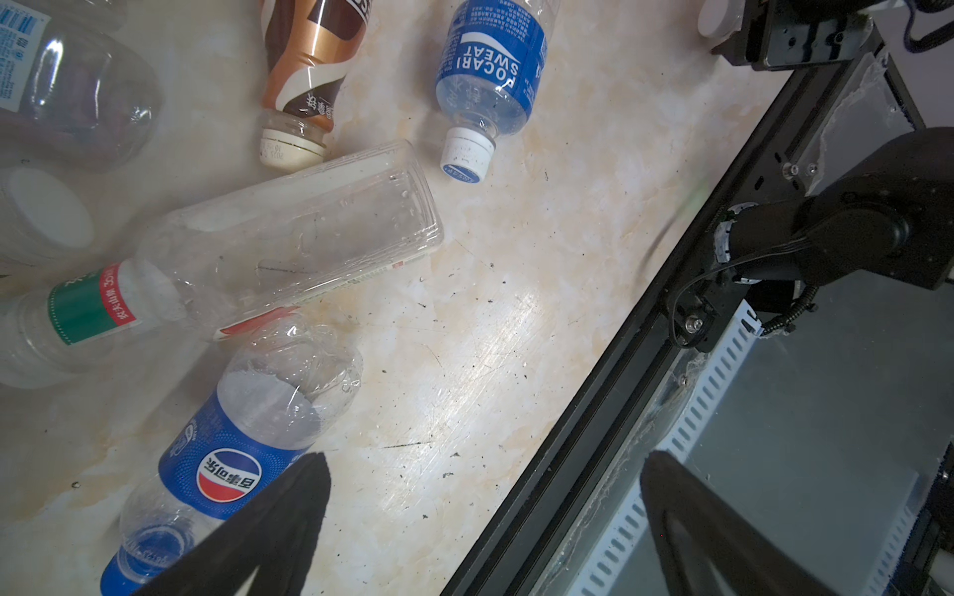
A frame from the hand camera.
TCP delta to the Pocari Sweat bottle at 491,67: right 1 cm, then up 11 cm, then forward 16 cm
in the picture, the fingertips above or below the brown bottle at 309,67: below
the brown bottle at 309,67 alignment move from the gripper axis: left 9 cm, then up 10 cm
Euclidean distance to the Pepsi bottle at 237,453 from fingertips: 13 cm
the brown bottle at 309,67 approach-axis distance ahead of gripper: 15 cm
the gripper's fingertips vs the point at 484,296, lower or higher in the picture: lower
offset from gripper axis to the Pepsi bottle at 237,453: left 11 cm, then down 5 cm
